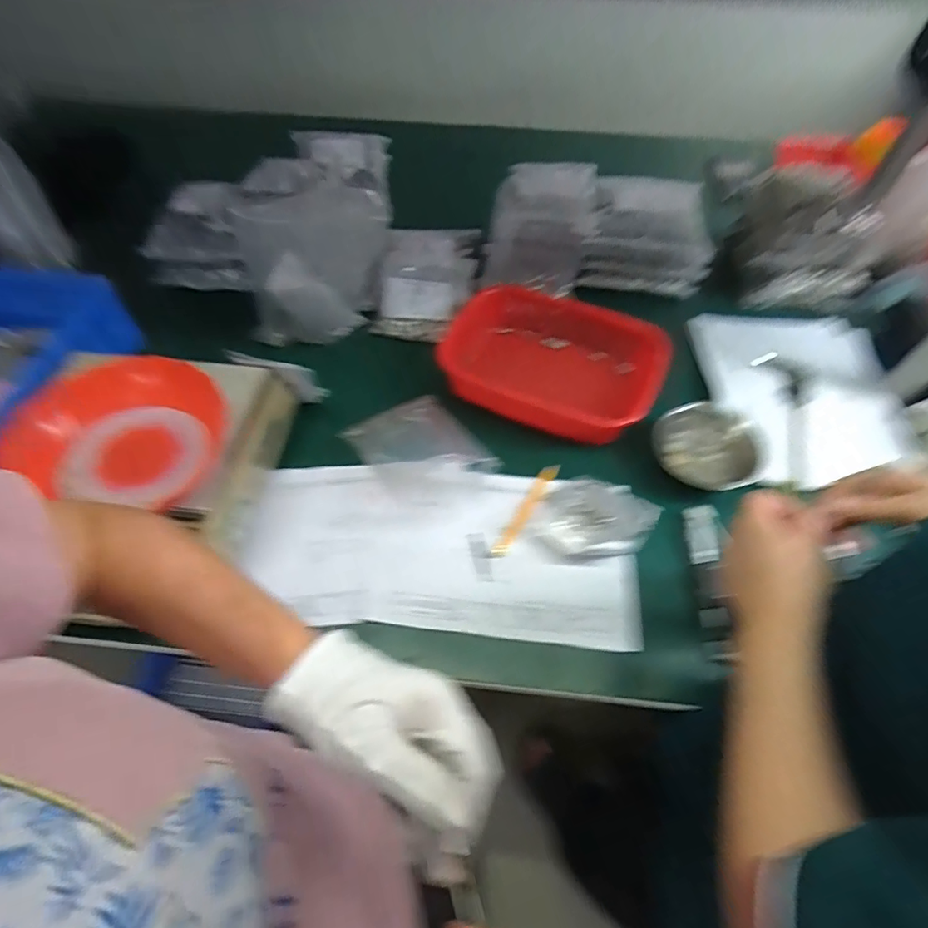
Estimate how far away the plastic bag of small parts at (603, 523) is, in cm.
61.5
